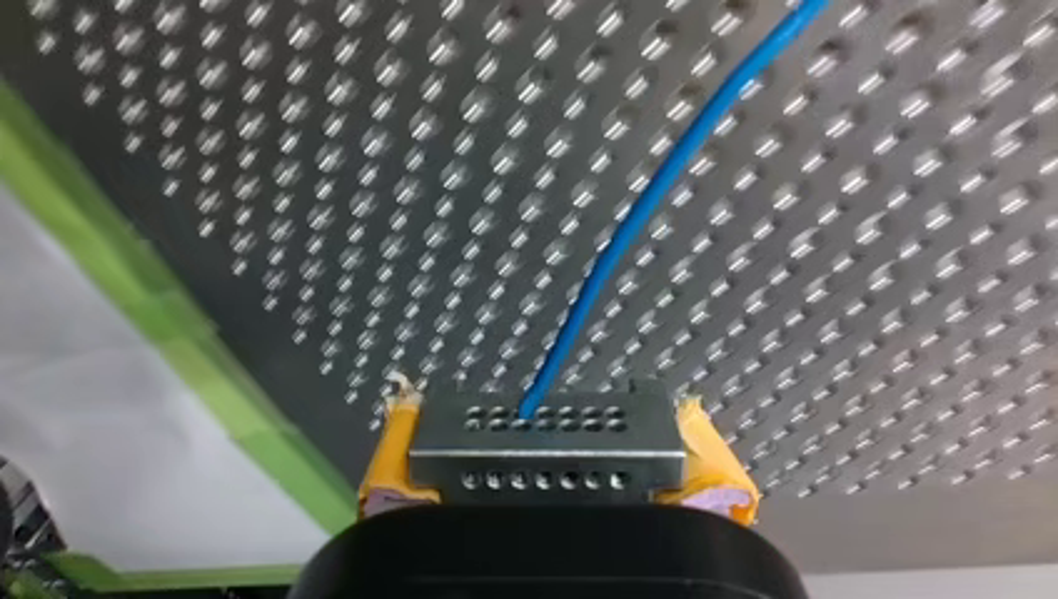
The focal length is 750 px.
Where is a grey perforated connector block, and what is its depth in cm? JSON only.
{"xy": [597, 452], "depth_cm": 10.9}
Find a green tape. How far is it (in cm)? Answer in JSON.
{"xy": [61, 195], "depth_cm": 30.4}
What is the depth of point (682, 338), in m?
0.29
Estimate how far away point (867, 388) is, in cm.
28.2
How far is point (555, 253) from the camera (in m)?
0.27
